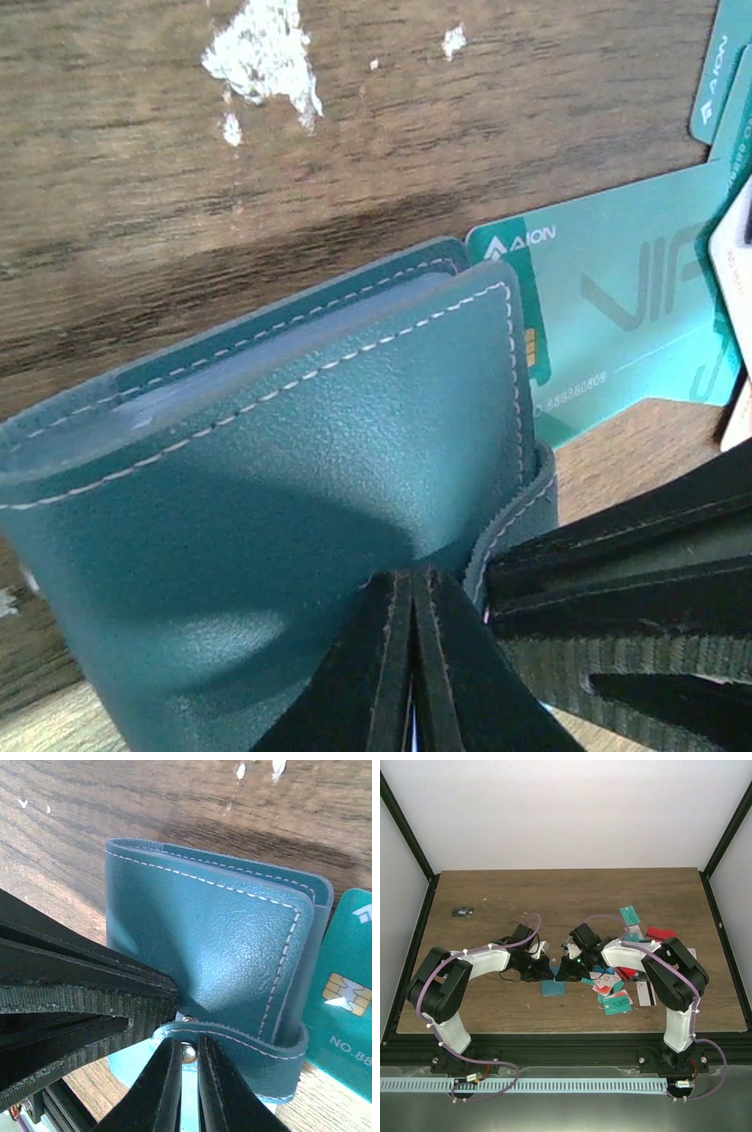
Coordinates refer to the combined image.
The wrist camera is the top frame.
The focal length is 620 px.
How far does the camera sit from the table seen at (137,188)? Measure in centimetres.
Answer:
7.4 centimetres, roughly.
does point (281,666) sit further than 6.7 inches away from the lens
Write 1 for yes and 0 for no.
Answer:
0
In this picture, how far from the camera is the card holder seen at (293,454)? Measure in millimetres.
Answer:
Around 77 millimetres.
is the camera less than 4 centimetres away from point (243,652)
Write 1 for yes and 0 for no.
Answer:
0
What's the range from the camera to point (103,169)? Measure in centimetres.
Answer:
Looks like 7.2 centimetres.
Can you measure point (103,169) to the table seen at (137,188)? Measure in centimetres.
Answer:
That's roughly 0.4 centimetres.
